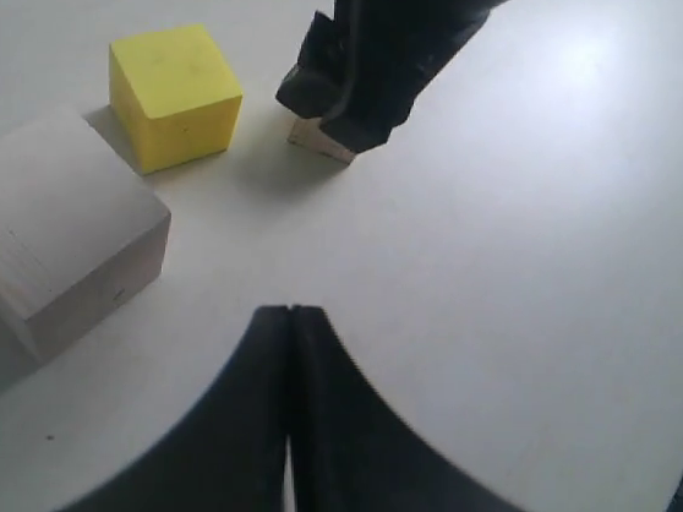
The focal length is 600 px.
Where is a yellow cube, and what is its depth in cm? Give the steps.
Location: (173, 92)
Endpoints: (156, 32), (194, 158)
Size in pixels = √((194 − 156)² + (158 − 32)²) = 132 px
Actual size ≈ 8.0 cm
Depth = focal length × actual size / size in pixels = 600 × 8.0 / 132 = 36.4 cm
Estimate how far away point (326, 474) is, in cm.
6.5
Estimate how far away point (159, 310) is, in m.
0.34
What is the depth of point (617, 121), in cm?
51.9
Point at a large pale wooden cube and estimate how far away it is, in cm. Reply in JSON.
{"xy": [48, 225], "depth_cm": 26.7}
